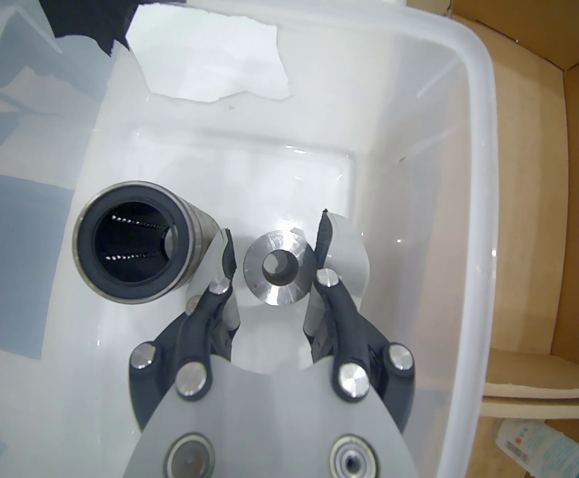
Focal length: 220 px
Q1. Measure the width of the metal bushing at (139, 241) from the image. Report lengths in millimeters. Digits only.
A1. 53

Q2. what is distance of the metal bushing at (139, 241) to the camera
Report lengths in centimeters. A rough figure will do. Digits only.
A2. 12

